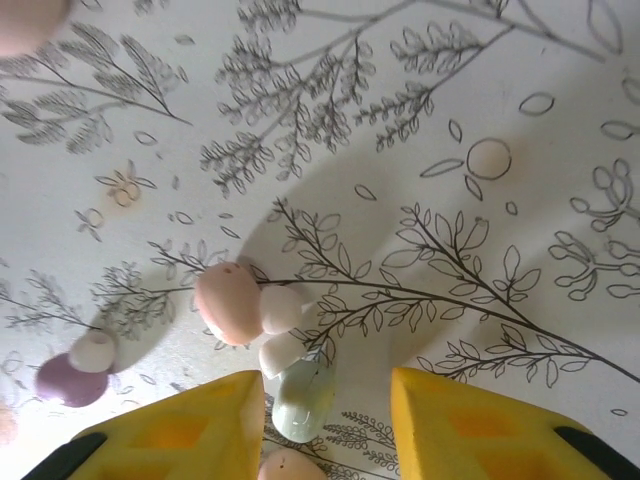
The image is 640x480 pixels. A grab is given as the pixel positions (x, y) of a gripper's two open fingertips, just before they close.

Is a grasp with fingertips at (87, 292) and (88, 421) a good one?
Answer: Yes

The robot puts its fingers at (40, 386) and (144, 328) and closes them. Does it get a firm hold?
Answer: Yes

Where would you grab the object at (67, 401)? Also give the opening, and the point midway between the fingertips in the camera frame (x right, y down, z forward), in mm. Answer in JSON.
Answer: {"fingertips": [[56, 312], [128, 422]], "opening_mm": 42, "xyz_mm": [-74, 41, 124]}

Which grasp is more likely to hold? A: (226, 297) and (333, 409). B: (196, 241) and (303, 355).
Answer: B

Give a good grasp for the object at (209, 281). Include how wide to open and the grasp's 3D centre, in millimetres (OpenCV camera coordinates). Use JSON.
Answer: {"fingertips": [[197, 223], [309, 363]], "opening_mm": 47, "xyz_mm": [-18, 14, 102]}

